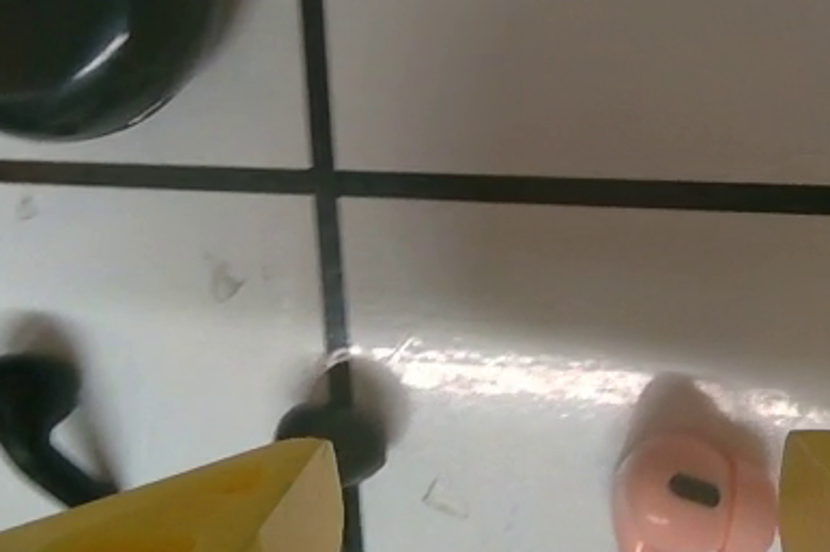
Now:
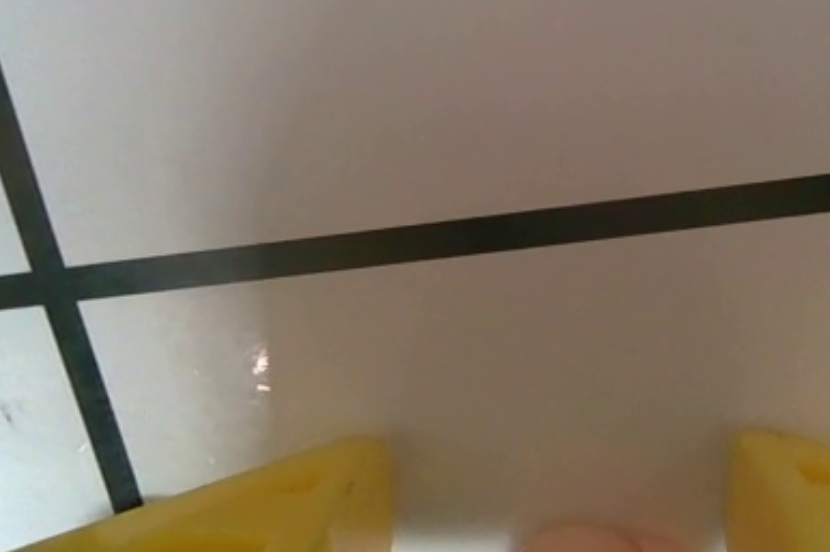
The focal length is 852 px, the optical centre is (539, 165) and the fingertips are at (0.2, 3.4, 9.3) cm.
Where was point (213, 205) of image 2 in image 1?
[448, 141]
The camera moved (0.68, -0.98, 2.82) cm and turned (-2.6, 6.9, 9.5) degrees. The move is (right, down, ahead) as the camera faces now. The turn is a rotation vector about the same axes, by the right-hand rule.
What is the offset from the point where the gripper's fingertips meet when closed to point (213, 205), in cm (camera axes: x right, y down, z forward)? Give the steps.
Same point in image 1: (448, 141)
Lens distortion: small
Without the rotation = (448, 141) rotated by (2.6, -6.9, -9.5) degrees = (336, 126)
Parallax in x = 336 - 213 = 123 px
Pixels from centre = 336 - 539 = -203 px
Depth = (focal length * move right - pixels from centre * move ahead) / parallax = (852 * 0.68 - (-203) * 2.82) / 123 = (579.36 - (-572.46)) / 123 = 1151.82 / 123 = 9.4 cm
Right of the camera = (x - centre x) * depth / focal length = (213 - 539) * 9.4 / 852 = -3.6 cm
Down from the camera = (y - centre y) * depth / focal length = (205 - 165) * 9.4 / 852 = 0.4 cm
From the fingertips = (right, down, depth) - fingertips = (-3.6, 0.4, 9.4) - (0.2, 3.4, 9.3) = (-3.8, -3.0, 0.1) cm
Between the fingers? no
